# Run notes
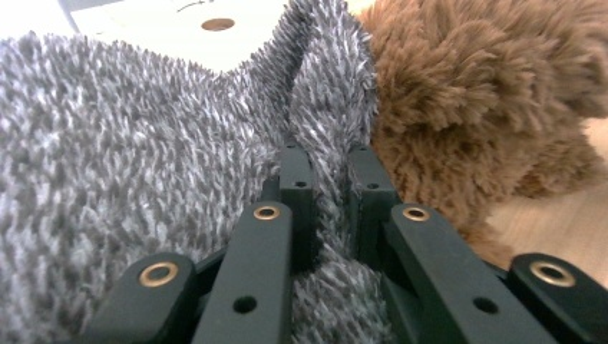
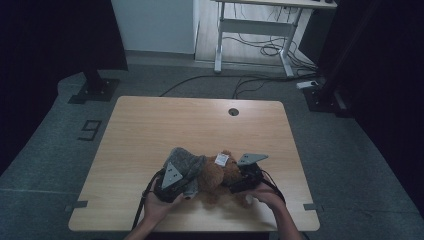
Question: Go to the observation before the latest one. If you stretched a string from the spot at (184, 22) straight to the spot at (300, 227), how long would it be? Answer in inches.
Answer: 18.4 in

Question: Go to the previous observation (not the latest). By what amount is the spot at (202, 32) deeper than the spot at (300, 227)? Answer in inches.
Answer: 13.4 in

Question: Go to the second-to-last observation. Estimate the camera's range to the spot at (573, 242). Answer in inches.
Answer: 7.7 in

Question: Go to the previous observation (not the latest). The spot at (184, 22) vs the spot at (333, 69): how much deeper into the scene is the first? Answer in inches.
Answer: 13.5 in

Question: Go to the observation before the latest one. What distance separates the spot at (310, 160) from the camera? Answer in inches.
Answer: 3.9 in

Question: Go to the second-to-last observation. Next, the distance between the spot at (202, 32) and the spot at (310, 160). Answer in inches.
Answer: 15.8 in

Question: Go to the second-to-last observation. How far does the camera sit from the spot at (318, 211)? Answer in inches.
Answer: 3.6 in

